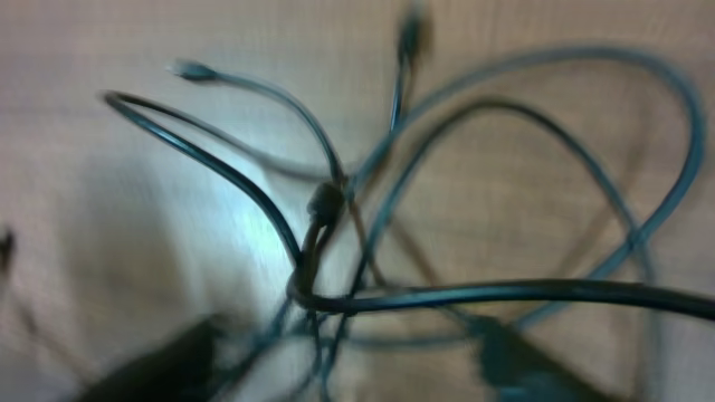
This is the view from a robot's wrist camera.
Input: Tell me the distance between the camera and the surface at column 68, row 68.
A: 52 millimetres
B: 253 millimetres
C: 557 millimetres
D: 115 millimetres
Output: B: 253 millimetres
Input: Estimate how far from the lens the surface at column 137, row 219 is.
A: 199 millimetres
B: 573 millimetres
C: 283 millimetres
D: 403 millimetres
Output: A: 199 millimetres
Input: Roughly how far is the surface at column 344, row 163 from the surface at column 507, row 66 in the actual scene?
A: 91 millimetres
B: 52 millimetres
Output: A: 91 millimetres
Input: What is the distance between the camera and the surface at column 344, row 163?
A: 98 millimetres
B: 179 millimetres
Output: B: 179 millimetres
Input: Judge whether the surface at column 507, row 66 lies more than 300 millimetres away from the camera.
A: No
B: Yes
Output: A: No
